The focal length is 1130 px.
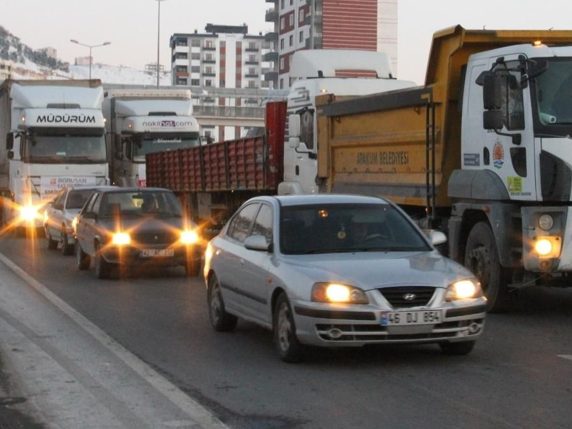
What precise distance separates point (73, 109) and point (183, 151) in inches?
132

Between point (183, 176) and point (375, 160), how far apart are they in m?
14.6

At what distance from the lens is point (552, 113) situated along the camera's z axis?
11.7 metres

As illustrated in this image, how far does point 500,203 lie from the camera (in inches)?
484

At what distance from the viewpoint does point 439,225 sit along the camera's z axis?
46.1ft

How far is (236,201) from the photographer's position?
24.9m

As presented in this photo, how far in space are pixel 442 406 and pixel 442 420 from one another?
1.42ft

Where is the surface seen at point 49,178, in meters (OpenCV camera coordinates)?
(-6.25, -0.96, 30.11)

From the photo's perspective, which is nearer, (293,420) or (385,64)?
(293,420)

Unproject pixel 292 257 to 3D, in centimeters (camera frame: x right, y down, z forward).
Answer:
(5, 36, 961)

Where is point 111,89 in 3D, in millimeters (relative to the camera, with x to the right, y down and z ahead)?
(-5707, -4107, 37266)

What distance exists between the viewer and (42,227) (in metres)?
31.0

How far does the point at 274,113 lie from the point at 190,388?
552 inches

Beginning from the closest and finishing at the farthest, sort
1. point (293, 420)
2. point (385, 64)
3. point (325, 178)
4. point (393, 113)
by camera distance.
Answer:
point (293, 420) → point (393, 113) → point (325, 178) → point (385, 64)

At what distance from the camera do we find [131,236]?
17.9 metres

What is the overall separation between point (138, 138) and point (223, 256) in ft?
74.0

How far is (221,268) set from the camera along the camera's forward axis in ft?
36.6

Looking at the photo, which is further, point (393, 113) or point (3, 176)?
point (3, 176)

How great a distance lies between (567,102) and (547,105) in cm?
22

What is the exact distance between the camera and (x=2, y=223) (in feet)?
116

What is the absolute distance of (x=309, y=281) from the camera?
353 inches

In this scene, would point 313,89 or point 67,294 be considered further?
point 313,89

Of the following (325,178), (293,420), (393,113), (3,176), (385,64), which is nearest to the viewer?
(293,420)
